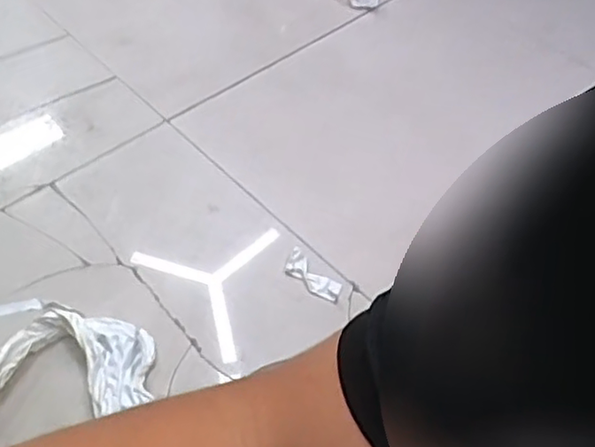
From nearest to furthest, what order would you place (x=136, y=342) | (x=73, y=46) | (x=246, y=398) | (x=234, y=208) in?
(x=246, y=398) < (x=136, y=342) < (x=234, y=208) < (x=73, y=46)

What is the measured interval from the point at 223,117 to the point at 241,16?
297mm

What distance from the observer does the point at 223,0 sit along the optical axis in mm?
1113

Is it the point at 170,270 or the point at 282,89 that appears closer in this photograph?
the point at 170,270

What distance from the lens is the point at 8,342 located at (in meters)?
0.625

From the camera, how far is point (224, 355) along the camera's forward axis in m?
0.669

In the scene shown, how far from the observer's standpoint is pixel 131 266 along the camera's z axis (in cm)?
71.8

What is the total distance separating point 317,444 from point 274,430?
0.021 meters

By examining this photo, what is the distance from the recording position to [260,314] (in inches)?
27.22

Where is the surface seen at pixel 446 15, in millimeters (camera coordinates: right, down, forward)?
(282, -393, 1179)

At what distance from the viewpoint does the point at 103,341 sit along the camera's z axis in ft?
2.108

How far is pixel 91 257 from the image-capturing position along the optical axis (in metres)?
0.731

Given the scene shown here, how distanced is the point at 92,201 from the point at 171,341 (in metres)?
0.219

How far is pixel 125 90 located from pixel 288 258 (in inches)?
14.47

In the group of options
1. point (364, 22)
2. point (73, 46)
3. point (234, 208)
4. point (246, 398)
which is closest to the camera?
point (246, 398)

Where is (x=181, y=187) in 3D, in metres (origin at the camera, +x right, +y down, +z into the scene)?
(-0.149, -0.046, 0.805)

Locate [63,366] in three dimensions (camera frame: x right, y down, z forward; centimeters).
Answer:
(-24.1, 14.7, 64.9)

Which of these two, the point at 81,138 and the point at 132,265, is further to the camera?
the point at 81,138

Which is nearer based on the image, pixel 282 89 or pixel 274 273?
pixel 274 273

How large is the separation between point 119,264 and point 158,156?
168 millimetres

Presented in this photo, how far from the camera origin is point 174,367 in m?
0.655

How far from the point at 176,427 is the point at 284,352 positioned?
426mm

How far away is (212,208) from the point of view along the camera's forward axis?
800 millimetres
